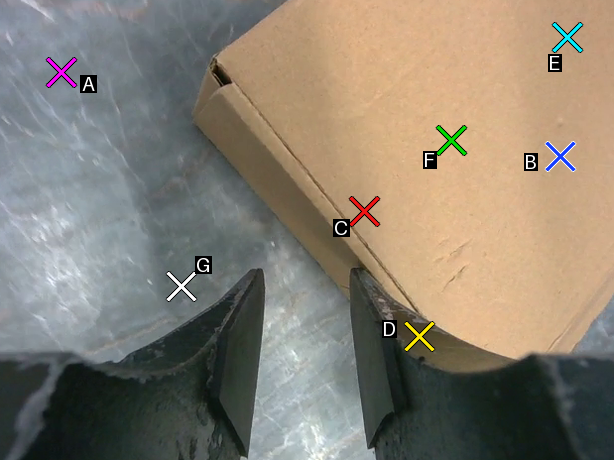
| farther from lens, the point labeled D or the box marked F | the box marked F |
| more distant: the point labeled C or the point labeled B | the point labeled B |
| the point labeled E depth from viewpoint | 168mm |
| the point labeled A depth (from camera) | 148mm |
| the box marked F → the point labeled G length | 131mm |
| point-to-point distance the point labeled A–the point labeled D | 159mm |
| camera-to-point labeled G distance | 174mm |
